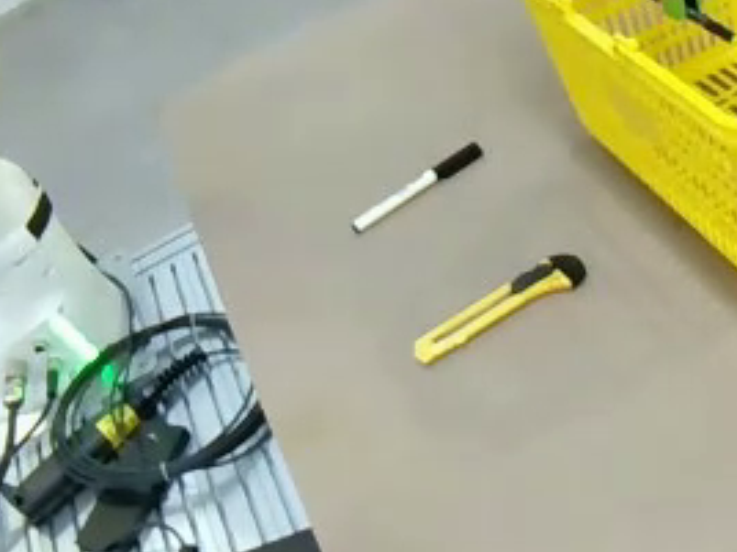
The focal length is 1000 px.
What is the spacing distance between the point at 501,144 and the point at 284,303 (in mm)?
250

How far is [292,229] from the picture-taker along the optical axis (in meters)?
0.994

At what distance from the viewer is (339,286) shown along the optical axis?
0.902 m

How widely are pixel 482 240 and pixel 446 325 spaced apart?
0.329ft

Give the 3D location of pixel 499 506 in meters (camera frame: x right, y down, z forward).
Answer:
(0.086, 0.155, 0.659)

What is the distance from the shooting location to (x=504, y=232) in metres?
0.844

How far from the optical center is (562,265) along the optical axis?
2.522ft

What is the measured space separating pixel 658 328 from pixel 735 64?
29.0 cm

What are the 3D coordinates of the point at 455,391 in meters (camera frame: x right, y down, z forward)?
(0.064, 0.087, 0.750)

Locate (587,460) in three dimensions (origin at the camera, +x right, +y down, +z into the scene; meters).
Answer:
(0.144, 0.123, 0.651)

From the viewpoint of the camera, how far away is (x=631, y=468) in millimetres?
628

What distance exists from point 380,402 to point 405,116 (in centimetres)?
37.2

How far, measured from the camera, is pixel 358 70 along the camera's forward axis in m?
1.154

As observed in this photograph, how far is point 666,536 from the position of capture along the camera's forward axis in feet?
1.907

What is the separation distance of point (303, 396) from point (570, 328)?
0.753ft

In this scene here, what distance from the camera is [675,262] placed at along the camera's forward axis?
727mm

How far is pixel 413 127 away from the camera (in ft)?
3.329

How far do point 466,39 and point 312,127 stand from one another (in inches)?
7.73
